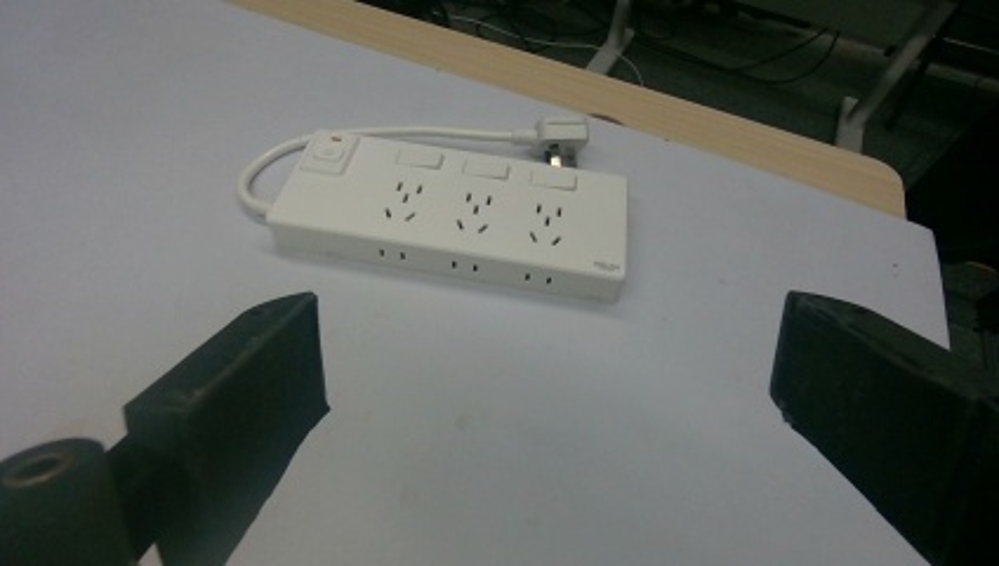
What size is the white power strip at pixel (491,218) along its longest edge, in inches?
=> around 8.3 in
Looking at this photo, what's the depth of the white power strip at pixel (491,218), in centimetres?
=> around 31.0 cm
